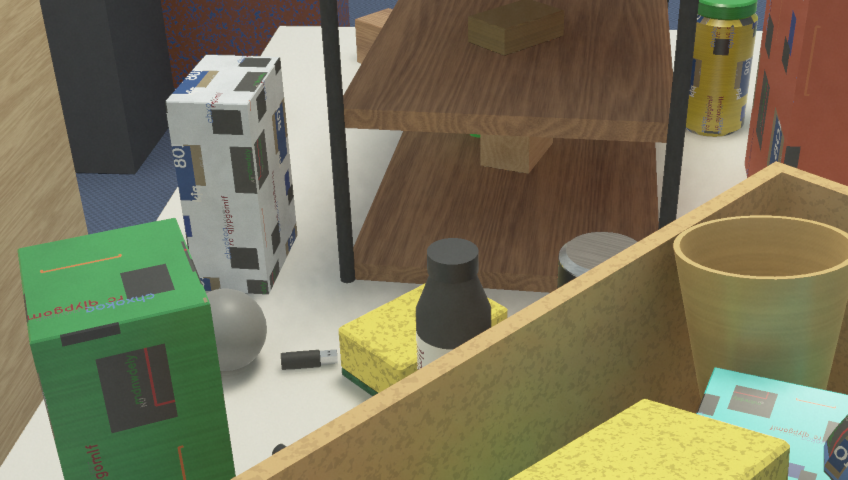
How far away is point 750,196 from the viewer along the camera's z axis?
24.12 inches

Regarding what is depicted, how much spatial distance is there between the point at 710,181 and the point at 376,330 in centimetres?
40.4

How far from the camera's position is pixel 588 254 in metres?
0.625

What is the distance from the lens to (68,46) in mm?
2418

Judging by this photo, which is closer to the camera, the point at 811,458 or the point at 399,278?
the point at 811,458

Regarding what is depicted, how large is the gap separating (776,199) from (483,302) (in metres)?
0.181

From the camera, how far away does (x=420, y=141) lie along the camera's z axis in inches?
40.87

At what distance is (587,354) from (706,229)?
9.4 cm

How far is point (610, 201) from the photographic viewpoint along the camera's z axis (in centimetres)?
92.6

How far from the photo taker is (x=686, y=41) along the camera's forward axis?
0.713 metres

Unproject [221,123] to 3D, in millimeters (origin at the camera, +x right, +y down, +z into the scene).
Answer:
(-143, -82, 772)

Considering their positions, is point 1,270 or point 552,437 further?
point 1,270

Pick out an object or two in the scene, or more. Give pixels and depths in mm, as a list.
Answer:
- plug (308, 359): 753 mm
- jar (721, 66): 1023 mm

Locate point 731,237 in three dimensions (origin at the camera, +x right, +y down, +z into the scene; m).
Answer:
(0.163, -0.001, 0.579)

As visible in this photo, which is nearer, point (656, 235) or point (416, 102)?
point (656, 235)

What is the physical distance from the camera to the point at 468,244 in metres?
0.639

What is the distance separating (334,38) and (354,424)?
1.236 ft

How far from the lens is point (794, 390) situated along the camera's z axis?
498 mm
